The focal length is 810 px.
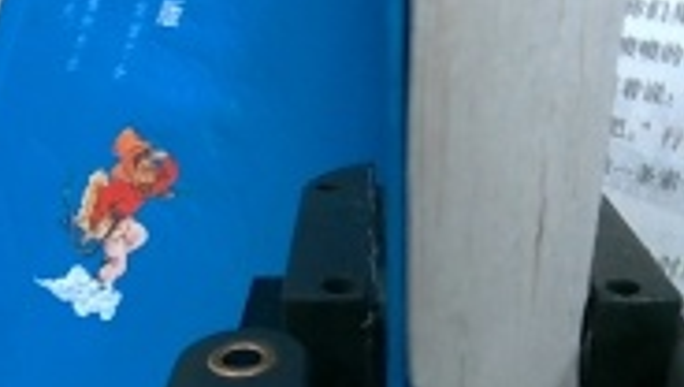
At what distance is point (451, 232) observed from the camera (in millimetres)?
74

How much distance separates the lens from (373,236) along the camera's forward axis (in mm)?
97

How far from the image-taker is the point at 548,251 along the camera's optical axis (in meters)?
0.07

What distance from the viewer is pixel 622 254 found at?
86 mm

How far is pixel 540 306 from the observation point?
0.07 metres

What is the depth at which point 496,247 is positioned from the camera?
0.07 m

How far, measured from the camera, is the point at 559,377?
3.00 inches

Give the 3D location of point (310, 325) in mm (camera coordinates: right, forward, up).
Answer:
(-3, 81, -13)

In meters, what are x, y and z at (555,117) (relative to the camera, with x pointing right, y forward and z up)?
(0.020, 0.075, 0.007)

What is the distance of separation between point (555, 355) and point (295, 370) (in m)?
0.03

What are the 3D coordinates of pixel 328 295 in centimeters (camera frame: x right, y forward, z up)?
(-0.1, 8.1, -1.0)

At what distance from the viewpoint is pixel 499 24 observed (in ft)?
0.24

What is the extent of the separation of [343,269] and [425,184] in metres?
0.02

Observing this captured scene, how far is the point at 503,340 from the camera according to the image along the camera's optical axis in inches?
2.92
